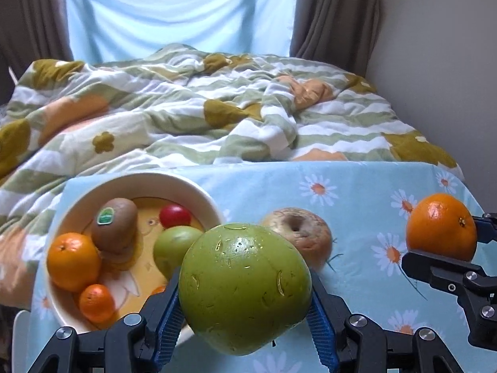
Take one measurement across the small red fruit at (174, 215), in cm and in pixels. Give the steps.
Physical size ≈ 3.2 cm
Edges: (159, 217), (190, 213)
Size in the image = √((190 - 159)² + (217 - 213)²) = 31 px
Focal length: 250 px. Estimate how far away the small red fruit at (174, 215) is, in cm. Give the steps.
Depth = focal length · physical size / size in the image = 250 · 3.2 / 31 = 25.8 cm
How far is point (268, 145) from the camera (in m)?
0.540
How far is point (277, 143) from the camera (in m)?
0.567
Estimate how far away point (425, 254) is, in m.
0.113
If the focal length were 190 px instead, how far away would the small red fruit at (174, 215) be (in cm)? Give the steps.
Depth = focal length · physical size / size in the image = 190 · 3.2 / 31 = 19.6 cm
